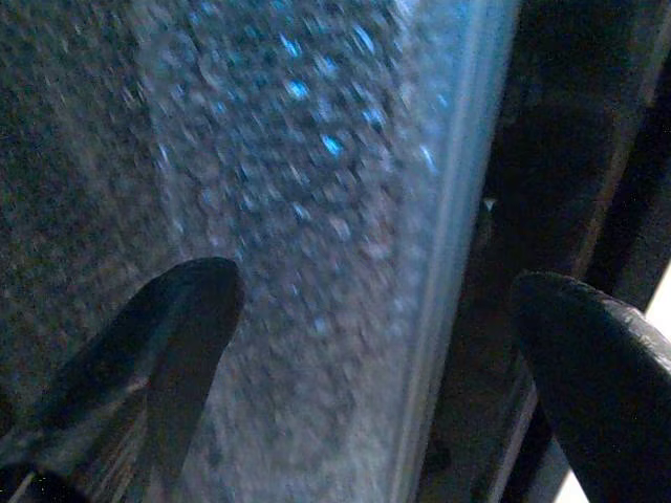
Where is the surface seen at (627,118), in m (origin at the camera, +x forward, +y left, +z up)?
(0.104, -0.072, 0.032)

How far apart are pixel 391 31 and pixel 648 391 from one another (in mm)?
87

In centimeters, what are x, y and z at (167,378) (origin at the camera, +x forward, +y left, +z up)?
(6.2, 2.5, -1.9)

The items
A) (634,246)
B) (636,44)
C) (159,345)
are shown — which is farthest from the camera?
(634,246)

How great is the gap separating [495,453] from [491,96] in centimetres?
13.1

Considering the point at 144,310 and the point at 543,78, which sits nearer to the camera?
the point at 144,310

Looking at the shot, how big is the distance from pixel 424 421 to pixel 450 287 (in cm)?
6.2

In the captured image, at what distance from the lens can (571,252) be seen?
0.12 m

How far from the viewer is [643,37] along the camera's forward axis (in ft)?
0.31

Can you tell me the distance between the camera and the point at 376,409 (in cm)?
14.2

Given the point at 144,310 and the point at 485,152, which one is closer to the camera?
the point at 144,310

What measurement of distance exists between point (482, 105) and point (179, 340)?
0.09 m

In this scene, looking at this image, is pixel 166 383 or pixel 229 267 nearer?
pixel 166 383

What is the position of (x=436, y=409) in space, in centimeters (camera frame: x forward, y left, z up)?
(15.6, -3.7, -5.9)

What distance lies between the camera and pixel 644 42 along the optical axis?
0.10m

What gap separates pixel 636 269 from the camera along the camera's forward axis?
11.8 cm

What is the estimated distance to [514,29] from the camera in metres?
0.10

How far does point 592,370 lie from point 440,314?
0.211 ft

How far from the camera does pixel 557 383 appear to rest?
80 mm

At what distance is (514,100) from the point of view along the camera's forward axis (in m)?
0.11

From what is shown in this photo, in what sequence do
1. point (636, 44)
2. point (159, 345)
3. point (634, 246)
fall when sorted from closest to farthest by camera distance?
point (159, 345), point (636, 44), point (634, 246)

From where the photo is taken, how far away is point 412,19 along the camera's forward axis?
9.8 centimetres

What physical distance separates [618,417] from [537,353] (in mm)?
22
